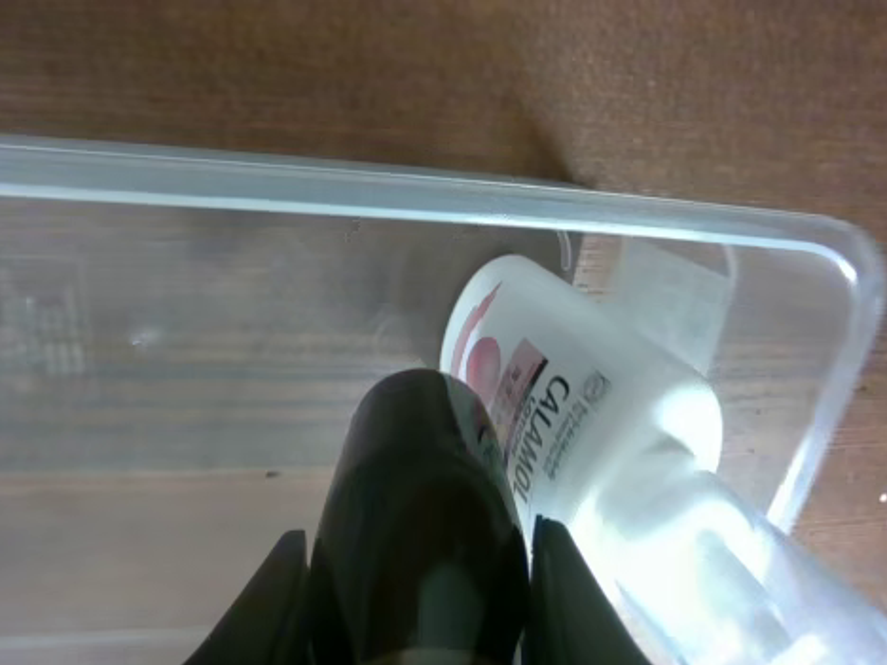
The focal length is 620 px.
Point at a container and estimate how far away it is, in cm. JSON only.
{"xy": [101, 323], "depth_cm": 19.7}
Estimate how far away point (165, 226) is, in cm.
18.9
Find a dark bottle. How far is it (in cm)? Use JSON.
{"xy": [417, 586], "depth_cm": 7.5}
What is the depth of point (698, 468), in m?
0.125
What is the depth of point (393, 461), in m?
0.089
